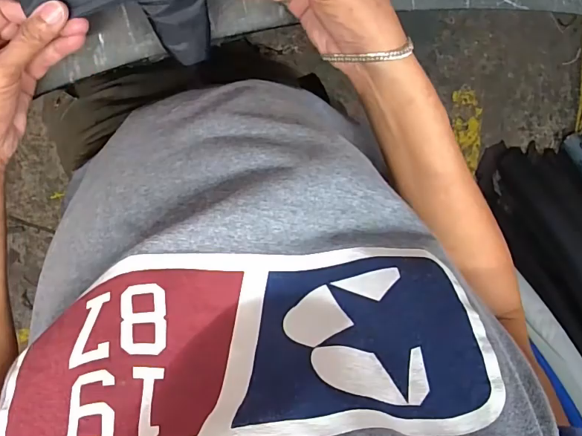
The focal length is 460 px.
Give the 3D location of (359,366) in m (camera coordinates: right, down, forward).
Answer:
(0.032, 0.061, 0.188)

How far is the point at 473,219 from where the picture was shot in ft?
1.103

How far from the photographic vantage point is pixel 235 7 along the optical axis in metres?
0.342

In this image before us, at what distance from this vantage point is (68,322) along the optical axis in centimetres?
18.8

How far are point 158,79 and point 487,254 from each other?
46.2 centimetres

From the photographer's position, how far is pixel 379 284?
23.0 centimetres

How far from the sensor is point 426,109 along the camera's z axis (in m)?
0.316

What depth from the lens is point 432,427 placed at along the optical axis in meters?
0.174

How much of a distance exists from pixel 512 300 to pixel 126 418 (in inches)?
12.45

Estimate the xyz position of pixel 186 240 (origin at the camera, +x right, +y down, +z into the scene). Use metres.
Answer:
(-0.051, 0.011, 0.218)

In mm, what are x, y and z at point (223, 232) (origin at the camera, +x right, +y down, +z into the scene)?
(-33, 7, 225)

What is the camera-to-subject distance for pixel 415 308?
0.220 metres

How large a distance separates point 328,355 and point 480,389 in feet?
0.244

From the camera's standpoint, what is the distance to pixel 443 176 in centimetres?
33.6

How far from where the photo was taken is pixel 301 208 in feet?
0.803
